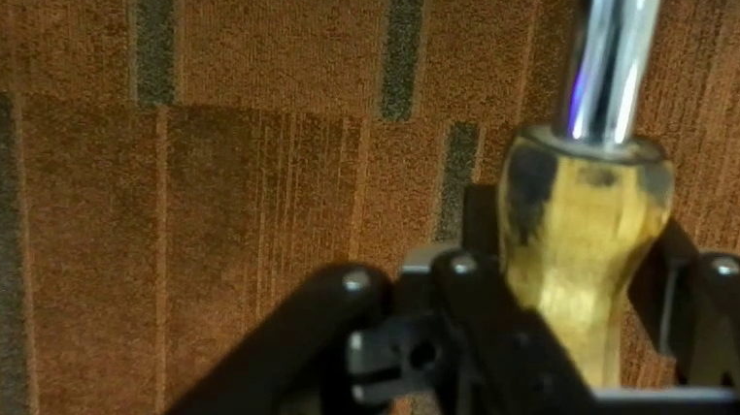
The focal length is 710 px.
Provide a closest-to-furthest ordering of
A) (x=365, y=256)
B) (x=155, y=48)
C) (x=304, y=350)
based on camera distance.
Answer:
(x=304, y=350) < (x=155, y=48) < (x=365, y=256)

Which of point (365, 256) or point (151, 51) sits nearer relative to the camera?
point (151, 51)

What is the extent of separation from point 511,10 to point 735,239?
566 millimetres

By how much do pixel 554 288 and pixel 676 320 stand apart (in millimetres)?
26

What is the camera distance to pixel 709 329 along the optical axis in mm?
111

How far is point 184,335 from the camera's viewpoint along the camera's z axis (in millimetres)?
1101

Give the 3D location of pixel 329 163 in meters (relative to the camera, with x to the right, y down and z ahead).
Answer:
(-0.056, -0.064, 1.019)

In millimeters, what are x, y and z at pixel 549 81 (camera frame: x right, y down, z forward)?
(260, -182, 1007)

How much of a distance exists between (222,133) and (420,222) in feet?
1.039

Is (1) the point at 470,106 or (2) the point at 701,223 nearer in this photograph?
(1) the point at 470,106

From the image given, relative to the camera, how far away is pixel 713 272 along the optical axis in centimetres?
12.2

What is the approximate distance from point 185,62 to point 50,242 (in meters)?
0.315

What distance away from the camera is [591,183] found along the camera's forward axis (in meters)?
0.121

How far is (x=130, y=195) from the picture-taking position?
3.287 ft

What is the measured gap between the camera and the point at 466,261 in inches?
5.01

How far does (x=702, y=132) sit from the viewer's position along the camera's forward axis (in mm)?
1067

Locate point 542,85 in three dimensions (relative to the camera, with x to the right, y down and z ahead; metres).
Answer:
(0.251, -0.177, 1.009)

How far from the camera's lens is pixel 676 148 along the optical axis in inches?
42.24

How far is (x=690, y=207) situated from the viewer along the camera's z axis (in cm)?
112.2

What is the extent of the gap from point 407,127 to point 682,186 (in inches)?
18.14

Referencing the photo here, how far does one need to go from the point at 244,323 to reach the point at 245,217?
17.4cm

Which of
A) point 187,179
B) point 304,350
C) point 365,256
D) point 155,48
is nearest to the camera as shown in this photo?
point 304,350

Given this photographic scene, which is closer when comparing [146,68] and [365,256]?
[146,68]
